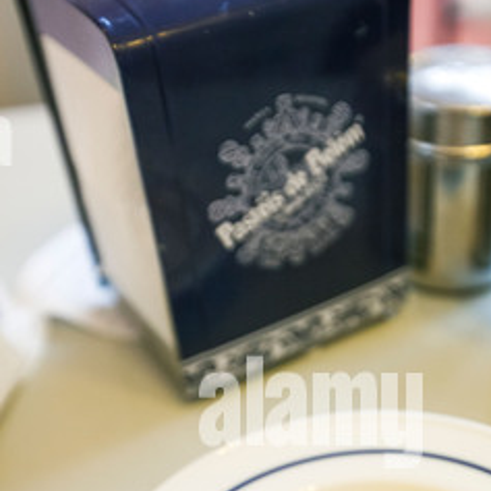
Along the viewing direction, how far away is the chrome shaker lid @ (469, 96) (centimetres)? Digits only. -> 51.5
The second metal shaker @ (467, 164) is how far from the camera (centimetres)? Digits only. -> 52.0
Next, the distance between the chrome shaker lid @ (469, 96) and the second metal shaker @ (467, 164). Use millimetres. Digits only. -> 26
